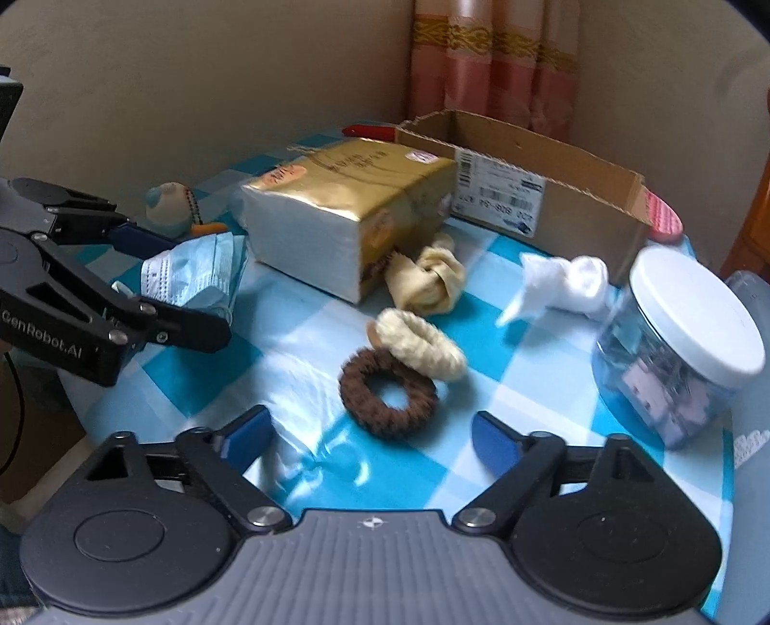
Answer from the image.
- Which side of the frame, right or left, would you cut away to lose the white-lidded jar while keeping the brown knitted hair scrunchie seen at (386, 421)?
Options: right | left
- right
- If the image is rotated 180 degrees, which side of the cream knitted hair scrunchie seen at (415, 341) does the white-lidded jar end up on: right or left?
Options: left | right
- left
